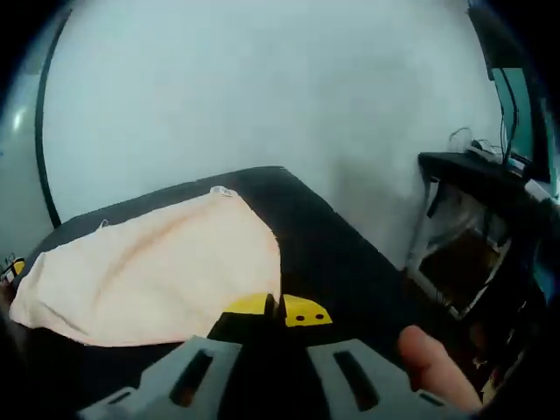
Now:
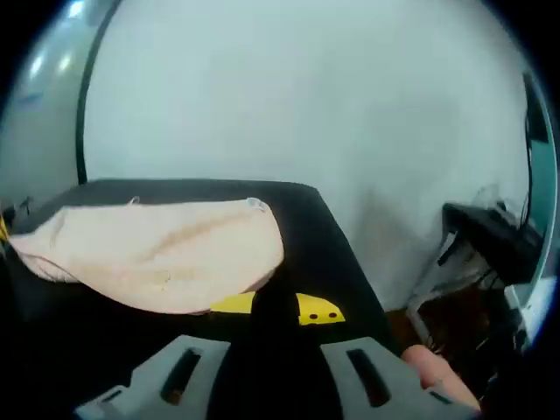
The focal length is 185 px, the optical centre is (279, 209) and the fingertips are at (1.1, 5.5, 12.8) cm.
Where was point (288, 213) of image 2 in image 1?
[261, 195]
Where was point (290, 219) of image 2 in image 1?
[265, 201]
